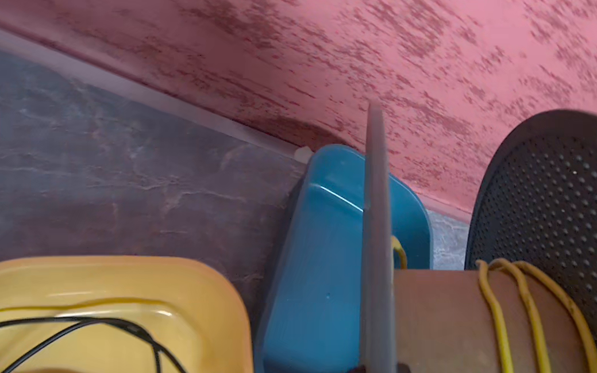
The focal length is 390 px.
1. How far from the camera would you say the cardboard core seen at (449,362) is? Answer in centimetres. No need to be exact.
About 10 centimetres.
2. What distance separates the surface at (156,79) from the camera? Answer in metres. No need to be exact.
About 0.41 metres.
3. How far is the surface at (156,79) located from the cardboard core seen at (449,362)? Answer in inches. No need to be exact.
About 15 inches.
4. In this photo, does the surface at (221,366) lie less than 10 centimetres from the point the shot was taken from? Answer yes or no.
No.
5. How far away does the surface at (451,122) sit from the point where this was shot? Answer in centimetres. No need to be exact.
About 42 centimetres.
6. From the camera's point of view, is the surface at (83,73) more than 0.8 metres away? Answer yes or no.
No.
